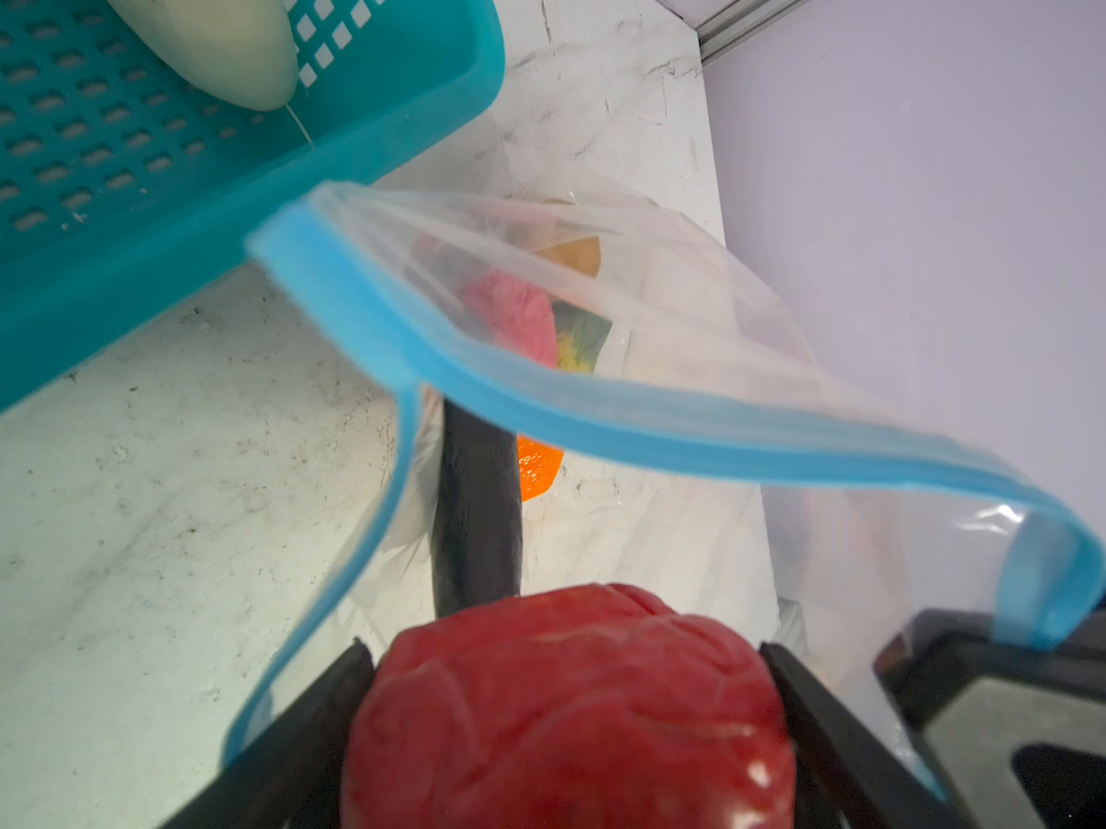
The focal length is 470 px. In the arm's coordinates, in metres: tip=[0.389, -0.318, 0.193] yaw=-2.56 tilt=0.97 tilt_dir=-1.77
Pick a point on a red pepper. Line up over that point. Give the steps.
Red pepper: at (574, 706)
Where the gripper would land: (564, 678)
Gap right in the picture ~ -0.014 m, after correcting for the viewing angle (in raw pixels, the point is right of the landing spot)
Gap up in the picture ~ 0.004 m
Picture right, in the arm's axes = (cos(yaw), sin(yaw)) = (cos(-2.56), sin(-2.56)) = (-0.836, -0.549)
Picture up, in the arm's axes = (-sin(yaw), cos(yaw)) = (0.549, -0.836)
Move = gap right * picture right + gap up * picture up = -0.014 * (-0.836, -0.549) + 0.004 * (0.549, -0.836) = (0.014, 0.004) m
Goal = tip + move = (0.389, -0.318) + (0.014, 0.004) = (0.403, -0.314) m
Distance to move = sqrt(0.014**2 + 0.004**2) = 0.015 m
Lined up already (within 0.02 m)? 0.015 < 0.02, so yes
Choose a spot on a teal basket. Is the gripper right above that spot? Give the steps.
Teal basket: at (99, 182)
Where the gripper would land: (564, 678)
Gap right in the picture ~ -0.078 m
Gap up in the picture ~ 0.141 m
Picture right, in the arm's axes = (cos(yaw), sin(yaw)) = (cos(-2.56), sin(-2.56)) = (-0.836, -0.549)
Picture up, in the arm's axes = (-sin(yaw), cos(yaw)) = (0.549, -0.836)
Move = gap right * picture right + gap up * picture up = -0.078 * (-0.836, -0.549) + 0.141 * (0.549, -0.836) = (0.143, -0.075) m
Goal = tip + move = (0.389, -0.318) + (0.143, -0.075) = (0.532, -0.393) m
Distance to move = sqrt(0.143**2 + (-0.075)**2) = 0.161 m
Lined up (within 0.02 m)? 0.161 >= 0.02, so no
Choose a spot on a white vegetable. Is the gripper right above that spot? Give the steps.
White vegetable: at (223, 41)
Where the gripper would land: (564, 678)
Gap right in the picture ~ -0.053 m
Gap up in the picture ~ 0.188 m
Picture right, in the arm's axes = (cos(yaw), sin(yaw)) = (cos(-2.56), sin(-2.56)) = (-0.836, -0.549)
Picture up, in the arm's axes = (-sin(yaw), cos(yaw)) = (0.549, -0.836)
Move = gap right * picture right + gap up * picture up = -0.053 * (-0.836, -0.549) + 0.188 * (0.549, -0.836) = (0.148, -0.128) m
Goal = tip + move = (0.389, -0.318) + (0.148, -0.128) = (0.537, -0.446) m
Distance to move = sqrt(0.148**2 + (-0.128)**2) = 0.196 m
Lined up (within 0.02 m)? 0.196 >= 0.02, so no
